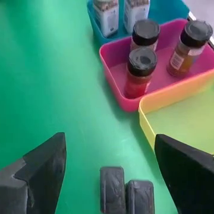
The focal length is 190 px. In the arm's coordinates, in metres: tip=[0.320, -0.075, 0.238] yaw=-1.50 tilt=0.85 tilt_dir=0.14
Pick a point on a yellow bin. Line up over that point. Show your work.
Yellow bin: pixel (210, 121)
Spot straight below the gripper: (111, 180)
Error right in the picture: about 0.184 m
Error up in the picture: about 0.110 m
Picture right, in the arm's axes = (cos(yaw), sin(yaw)) = (cos(-1.50), sin(-1.50)) = (0.071, -0.997)
Picture up, in the arm's axes = (-sin(yaw), cos(yaw)) = (0.997, 0.071)
Move = error right * picture right + error up * picture up = 0.184 * (0.071, -0.997) + 0.110 * (0.997, 0.071) = (0.123, -0.176) m
Goal = tip + move = (0.320, -0.075) + (0.123, -0.176) = (0.443, -0.251) m
Length of the move = sqrt(0.123^2 + (-0.176)^2) = 0.215 m
Lined up to begin with (within 0.02 m)? 0.215 >= 0.02, so no
